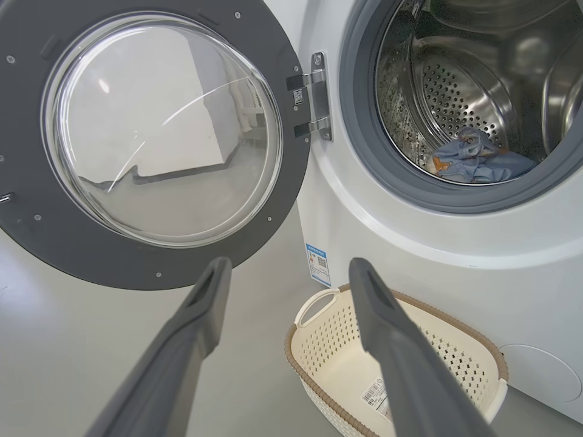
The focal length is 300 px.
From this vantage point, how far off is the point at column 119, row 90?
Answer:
About 32 cm.
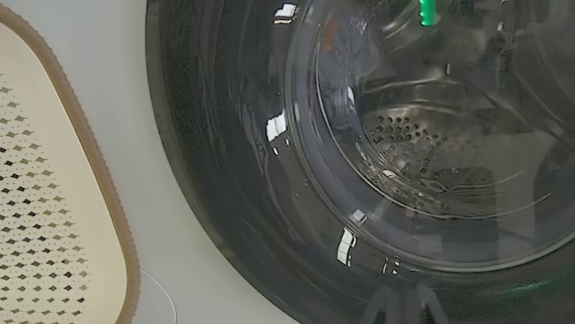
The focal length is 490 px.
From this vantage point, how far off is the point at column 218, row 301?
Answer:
About 52 cm.
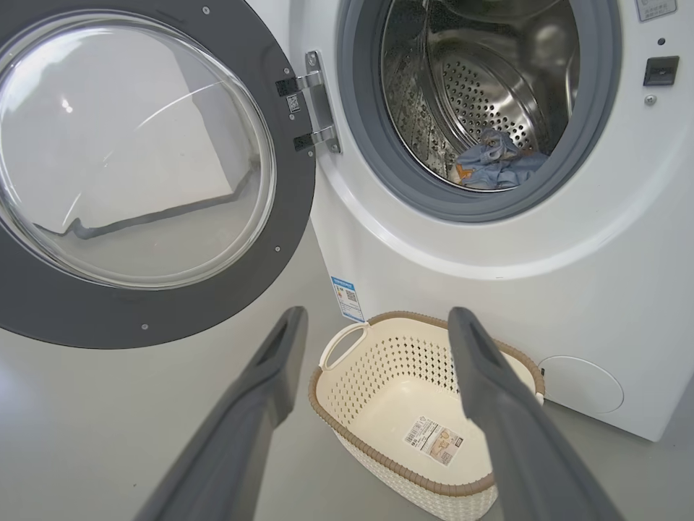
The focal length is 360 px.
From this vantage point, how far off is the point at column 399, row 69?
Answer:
About 62 cm.
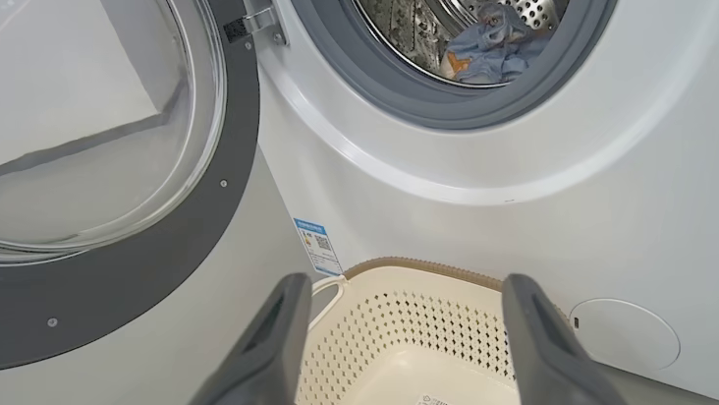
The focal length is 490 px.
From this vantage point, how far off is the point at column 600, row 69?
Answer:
About 34 cm.
